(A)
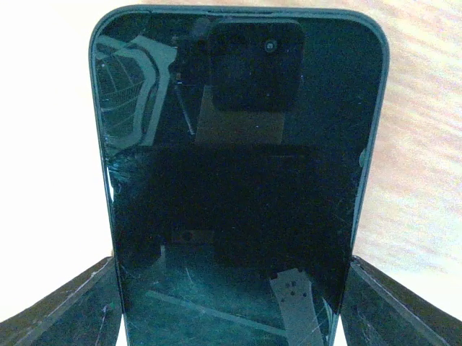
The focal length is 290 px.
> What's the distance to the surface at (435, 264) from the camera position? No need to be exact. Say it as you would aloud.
ten centimetres
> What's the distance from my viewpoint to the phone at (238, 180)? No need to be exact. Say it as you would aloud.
seven centimetres
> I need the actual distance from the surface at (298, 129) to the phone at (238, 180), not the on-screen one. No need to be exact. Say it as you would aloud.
two centimetres
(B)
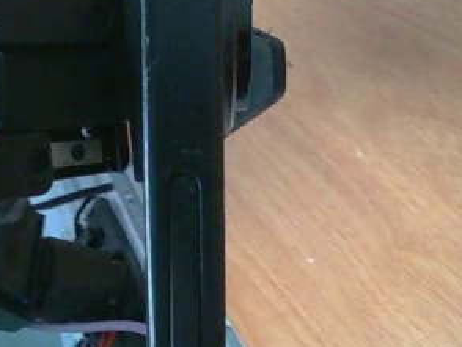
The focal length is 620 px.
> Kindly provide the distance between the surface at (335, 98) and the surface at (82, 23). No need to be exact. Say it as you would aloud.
nineteen centimetres
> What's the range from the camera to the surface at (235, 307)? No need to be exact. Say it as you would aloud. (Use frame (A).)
nine centimetres
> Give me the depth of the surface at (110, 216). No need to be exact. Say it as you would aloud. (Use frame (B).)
fifty-one centimetres
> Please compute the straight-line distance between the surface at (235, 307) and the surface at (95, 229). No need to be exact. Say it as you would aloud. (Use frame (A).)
five centimetres
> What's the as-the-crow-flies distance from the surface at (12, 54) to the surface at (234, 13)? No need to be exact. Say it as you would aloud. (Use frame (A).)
six centimetres
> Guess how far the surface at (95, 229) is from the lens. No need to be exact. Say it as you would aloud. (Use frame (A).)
nine centimetres
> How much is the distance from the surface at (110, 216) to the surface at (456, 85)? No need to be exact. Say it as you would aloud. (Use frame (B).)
thirty-one centimetres
